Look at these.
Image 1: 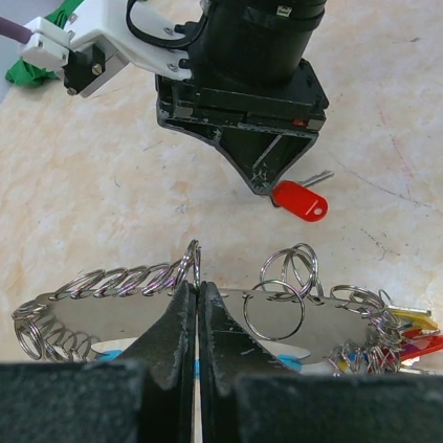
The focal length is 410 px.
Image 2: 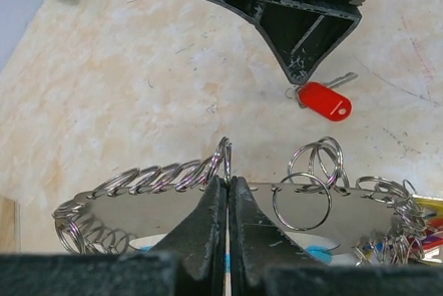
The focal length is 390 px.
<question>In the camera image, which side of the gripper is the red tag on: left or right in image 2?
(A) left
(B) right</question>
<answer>B</answer>
